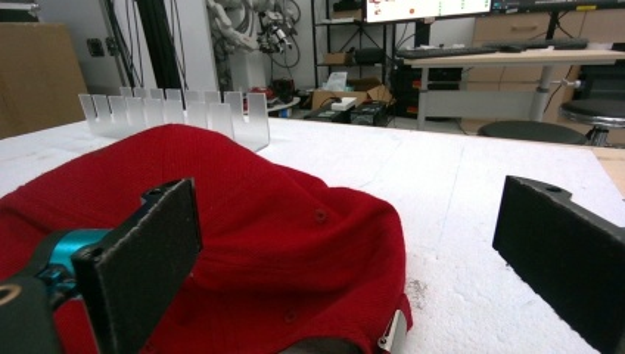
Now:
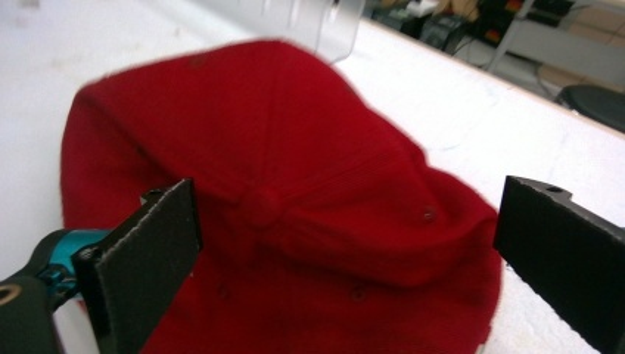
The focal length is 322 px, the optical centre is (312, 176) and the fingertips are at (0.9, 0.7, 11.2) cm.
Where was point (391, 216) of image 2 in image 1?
[288, 223]
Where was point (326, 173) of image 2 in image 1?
[222, 202]
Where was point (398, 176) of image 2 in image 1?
[282, 190]
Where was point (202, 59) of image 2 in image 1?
[104, 149]
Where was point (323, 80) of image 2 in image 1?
[206, 138]
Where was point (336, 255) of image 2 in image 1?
[248, 270]
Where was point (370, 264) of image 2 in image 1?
[281, 270]
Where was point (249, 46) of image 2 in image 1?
[145, 132]
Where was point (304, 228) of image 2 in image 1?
[212, 253]
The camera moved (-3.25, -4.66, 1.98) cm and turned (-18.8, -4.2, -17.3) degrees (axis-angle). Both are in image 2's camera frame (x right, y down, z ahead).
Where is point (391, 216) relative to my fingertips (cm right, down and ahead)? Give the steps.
Same point in image 1: (288, 223)
Lens distortion: small
With the camera's turn undone = (288, 223) rotated by (18.8, 4.2, 17.3) degrees = (314, 112)
Shift in y = 112 - 216 = -104 px
Pixels from centre = 112 - 176 = -64 px
Depth = (focal length · move down - pixels from centre · move ahead) / shift = (322 · (-4.66) - (-64) · 1.98) / (-104) = (-1500.52 - (-126.72)) / (-104) = -1373.8 / (-104) = 13.2 cm
Right of the camera = (x - centre x) · depth / focal length = (391 - 312) · 13.2 / 322 = 3.2 cm
Down from the camera = (y - centre y) · depth / focal length = (216 - 176) · 13.2 / 322 = 1.6 cm
From the fingertips = (right, down, depth) - fingertips = (3.2, 1.6, 13.2) - (0.9, 0.7, 11.2) = (2.3, 0.9, 2.0) cm
Would the fingertips close on that exact spot? no
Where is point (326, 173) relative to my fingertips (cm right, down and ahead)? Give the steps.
Same point in image 1: (222, 202)
Lens distortion: small
With the camera's turn undone = (222, 202) rotated by (18.8, 4.2, 17.3) degrees = (256, 71)
Shift in y = 71 - 173 = -102 px
Pixels from centre = 71 - 176 = -105 px
Depth = (focal length · move down - pixels from centre · move ahead) / shift = (322 · (-4.66) - (-105) · 1.98) / (-102) = (-1500.52 - (-207.9)) / (-102) = -1292.62 / (-102) = 12.7 cm
Right of the camera = (x - centre x) · depth / focal length = (326 - 312) · 12.7 / 322 = 0.6 cm
Down from the camera = (y - centre y) · depth / focal length = (173 - 176) · 12.7 / 322 = -0.1 cm
From the fingertips = (right, down, depth) - fingertips = (0.6, -0.1, 12.7) - (0.9, 0.7, 11.2) = (-0.3, -0.8, 1.5) cm
Would the fingertips close on that exact spot? no
